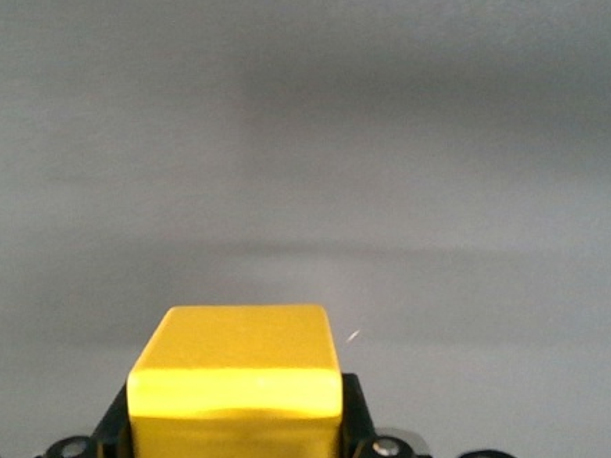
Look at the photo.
farther from camera: the surface at (111,11) or the surface at (521,400)?
Answer: surface at (521,400)
What depth does the camera see the surface at (554,440) at? Measure in millimeters. Digits only.
Answer: 325
Is it the case that the surface at (59,21) lies farther from the camera than the surface at (461,251)? Reply YES or NO.
Answer: NO
Work out how far the surface at (511,15) is from the camera's viewpoint. Measure in millimeters. Digits only.
Answer: 257
How far is the surface at (214,257) from me, looking through this camera? Measure in millimeters. Digits only.
Answer: 281
